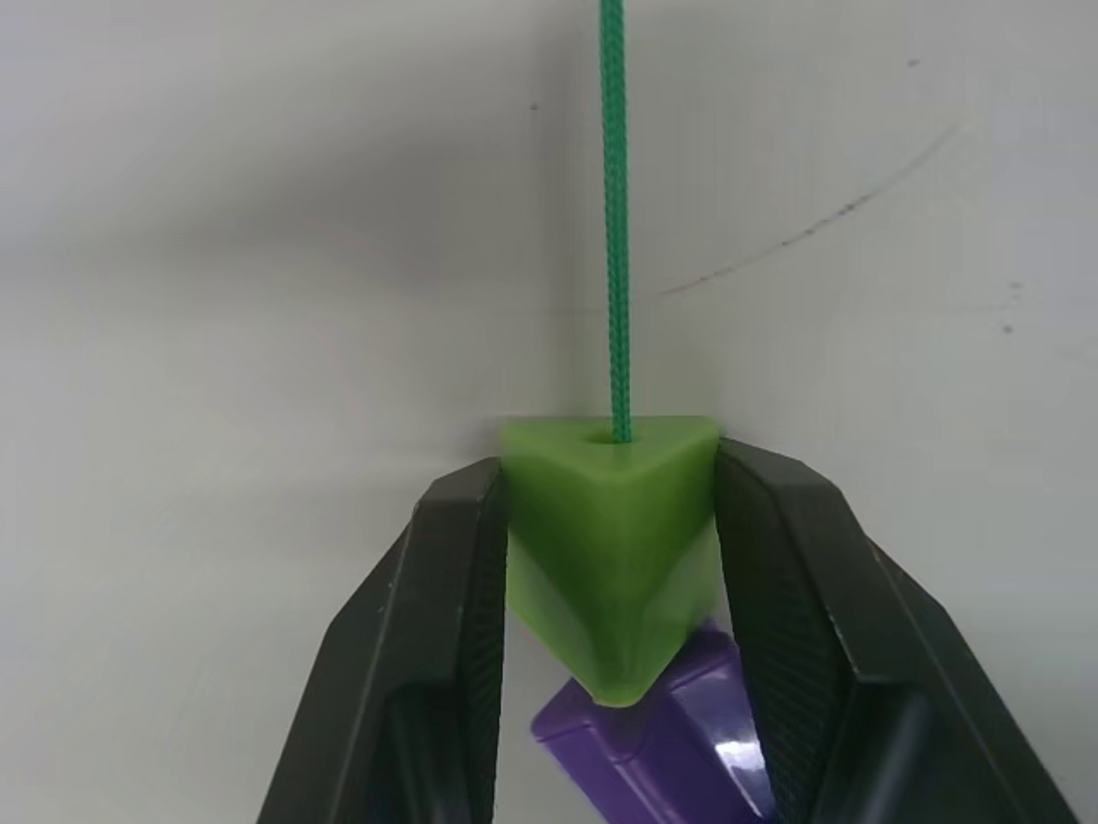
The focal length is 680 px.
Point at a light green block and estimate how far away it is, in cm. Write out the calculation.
Position in the image: (615, 553)
Edges: (610, 437), (615, 707)
Apparent size = √((615 - 610)² + (707 - 437)²) = 270 px
Actual size ≈ 3.6 cm
Depth = focal length · actual size / apparent size = 680 · 3.6 / 270 = 9.1 cm
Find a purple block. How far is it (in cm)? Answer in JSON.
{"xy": [673, 759], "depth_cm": 9.8}
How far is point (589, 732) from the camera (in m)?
0.104
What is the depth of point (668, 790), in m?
0.098
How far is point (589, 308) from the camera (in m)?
0.099
